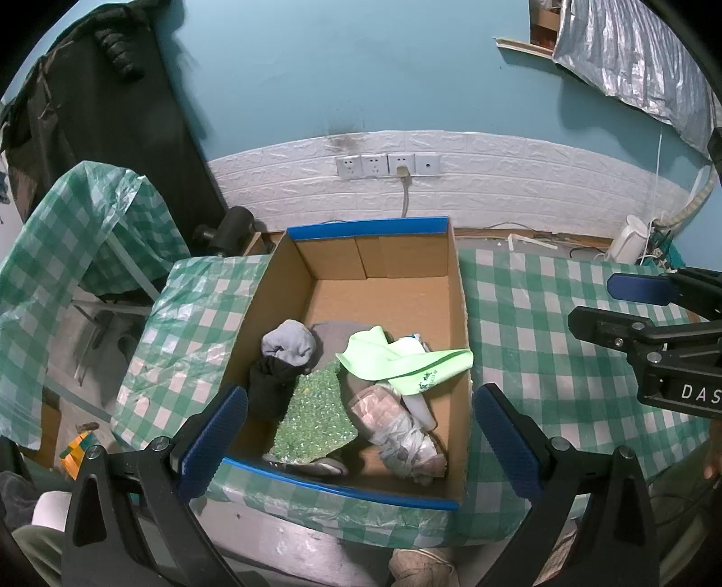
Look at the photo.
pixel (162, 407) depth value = 34.7 cm
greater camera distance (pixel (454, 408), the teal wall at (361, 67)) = The teal wall at (361, 67)
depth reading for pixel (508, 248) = 91.8 cm
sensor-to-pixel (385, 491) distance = 24.3 cm
